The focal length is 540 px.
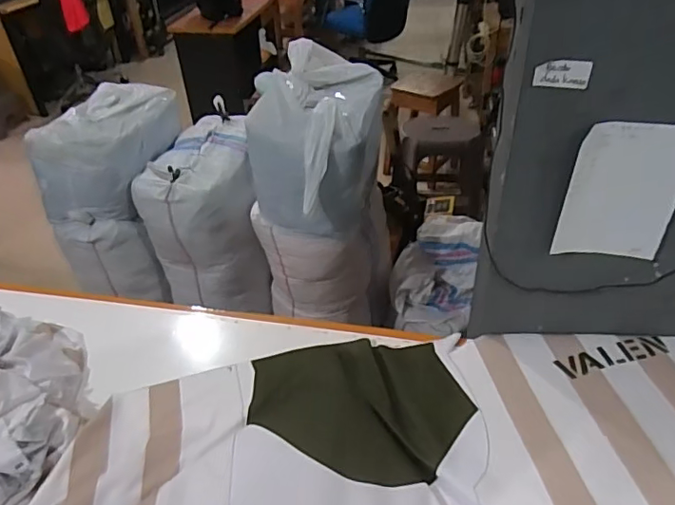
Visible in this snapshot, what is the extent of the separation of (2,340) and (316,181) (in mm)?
736

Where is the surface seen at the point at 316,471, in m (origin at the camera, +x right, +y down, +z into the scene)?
(-0.028, 0.285, 0.697)

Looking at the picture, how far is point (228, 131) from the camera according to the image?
1649 millimetres

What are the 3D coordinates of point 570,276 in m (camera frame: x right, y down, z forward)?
(0.349, 0.036, 0.804)

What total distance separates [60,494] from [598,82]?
0.857 m

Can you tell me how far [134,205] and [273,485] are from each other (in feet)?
3.563

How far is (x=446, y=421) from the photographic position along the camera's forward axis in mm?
800

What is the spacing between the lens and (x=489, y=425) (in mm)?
789

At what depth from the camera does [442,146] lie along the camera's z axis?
2.245 meters

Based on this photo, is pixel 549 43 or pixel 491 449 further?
pixel 491 449

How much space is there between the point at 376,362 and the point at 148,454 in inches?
14.72

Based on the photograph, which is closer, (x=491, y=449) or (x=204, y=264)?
(x=491, y=449)

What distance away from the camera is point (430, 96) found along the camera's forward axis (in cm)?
254.2

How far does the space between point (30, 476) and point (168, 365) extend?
30.8 cm

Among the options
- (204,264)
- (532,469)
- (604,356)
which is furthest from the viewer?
(204,264)

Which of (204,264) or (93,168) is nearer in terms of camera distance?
(93,168)

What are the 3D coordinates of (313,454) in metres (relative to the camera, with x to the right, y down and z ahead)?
(-0.034, 0.287, 0.763)

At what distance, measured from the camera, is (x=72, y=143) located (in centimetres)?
142.6

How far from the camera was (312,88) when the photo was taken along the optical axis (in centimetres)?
151.3

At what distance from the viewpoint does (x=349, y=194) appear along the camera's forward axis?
1.421 m

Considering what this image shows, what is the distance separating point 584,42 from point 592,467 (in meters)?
0.540

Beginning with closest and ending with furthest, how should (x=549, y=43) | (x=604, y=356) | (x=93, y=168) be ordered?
1. (x=549, y=43)
2. (x=604, y=356)
3. (x=93, y=168)

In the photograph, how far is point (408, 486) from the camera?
71.1 cm
